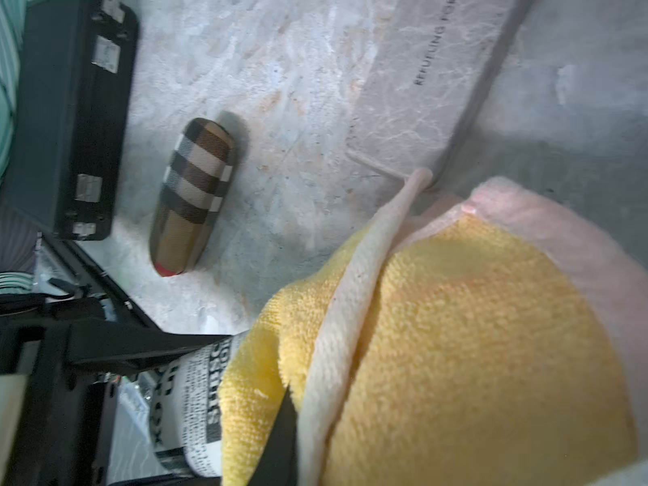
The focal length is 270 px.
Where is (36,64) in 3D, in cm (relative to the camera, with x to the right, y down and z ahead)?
(-41.3, -23.8, 37.7)

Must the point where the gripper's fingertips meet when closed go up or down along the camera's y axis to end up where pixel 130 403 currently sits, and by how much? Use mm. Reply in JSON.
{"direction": "down", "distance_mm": 151}

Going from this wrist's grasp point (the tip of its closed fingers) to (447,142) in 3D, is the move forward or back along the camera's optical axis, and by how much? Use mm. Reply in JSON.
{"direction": "forward", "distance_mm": 64}

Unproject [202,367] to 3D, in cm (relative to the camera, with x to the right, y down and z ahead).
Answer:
(-6.5, 6.2, 14.5)

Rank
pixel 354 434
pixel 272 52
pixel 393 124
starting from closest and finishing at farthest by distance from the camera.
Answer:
1. pixel 354 434
2. pixel 393 124
3. pixel 272 52

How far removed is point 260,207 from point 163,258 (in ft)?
0.382

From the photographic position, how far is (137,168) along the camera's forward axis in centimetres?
36.9

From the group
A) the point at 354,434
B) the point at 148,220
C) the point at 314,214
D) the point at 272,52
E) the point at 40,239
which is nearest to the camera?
the point at 354,434

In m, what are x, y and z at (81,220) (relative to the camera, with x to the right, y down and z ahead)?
(-0.333, -0.028, 0.362)

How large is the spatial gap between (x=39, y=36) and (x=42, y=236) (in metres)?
0.322

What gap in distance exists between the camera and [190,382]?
14.3 centimetres

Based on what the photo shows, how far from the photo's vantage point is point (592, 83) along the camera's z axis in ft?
0.511

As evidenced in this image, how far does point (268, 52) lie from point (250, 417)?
0.290 meters

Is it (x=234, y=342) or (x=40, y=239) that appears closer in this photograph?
(x=234, y=342)

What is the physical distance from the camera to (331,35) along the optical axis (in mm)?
234

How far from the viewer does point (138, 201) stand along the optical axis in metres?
0.366

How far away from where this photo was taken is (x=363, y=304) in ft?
0.273

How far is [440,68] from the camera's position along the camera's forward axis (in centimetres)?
16.0

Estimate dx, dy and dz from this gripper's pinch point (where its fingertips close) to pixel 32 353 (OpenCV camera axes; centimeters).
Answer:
(-14.1, -0.2, 3.0)

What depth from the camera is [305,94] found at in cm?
24.4

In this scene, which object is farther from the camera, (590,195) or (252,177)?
(252,177)

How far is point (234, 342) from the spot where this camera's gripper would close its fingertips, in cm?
7.3

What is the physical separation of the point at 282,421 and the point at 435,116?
16.2cm

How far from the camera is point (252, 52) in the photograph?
0.276 meters

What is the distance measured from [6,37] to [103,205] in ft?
1.032

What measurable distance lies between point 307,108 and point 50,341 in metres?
0.226
